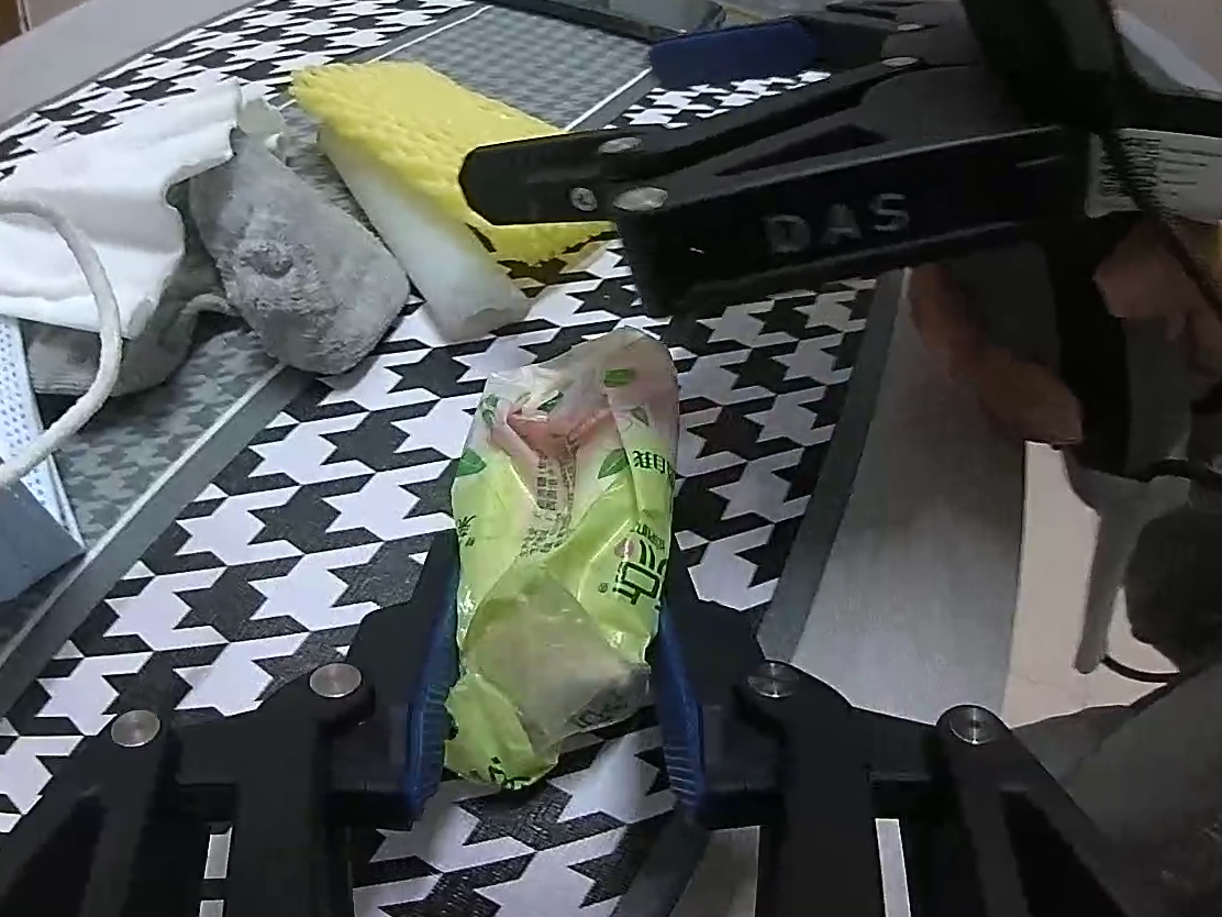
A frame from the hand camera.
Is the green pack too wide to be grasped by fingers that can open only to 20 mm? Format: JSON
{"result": true}
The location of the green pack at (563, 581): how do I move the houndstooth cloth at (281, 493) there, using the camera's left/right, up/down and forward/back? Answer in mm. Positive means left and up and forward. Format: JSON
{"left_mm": -60, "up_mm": -5, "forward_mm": -40}
